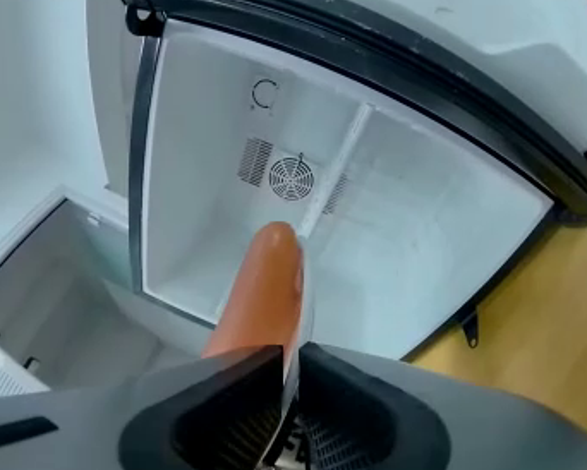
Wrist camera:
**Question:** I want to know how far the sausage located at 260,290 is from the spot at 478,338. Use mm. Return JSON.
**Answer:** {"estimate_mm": 322}

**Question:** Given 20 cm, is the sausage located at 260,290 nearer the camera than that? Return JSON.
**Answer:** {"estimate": true}

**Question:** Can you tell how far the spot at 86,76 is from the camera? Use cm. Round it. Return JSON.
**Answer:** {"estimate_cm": 94}

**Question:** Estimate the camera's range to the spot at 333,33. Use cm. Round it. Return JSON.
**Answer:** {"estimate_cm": 14}

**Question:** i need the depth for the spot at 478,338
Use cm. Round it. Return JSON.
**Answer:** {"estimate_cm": 29}

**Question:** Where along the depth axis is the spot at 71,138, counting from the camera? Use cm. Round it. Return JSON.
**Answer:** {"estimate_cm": 121}

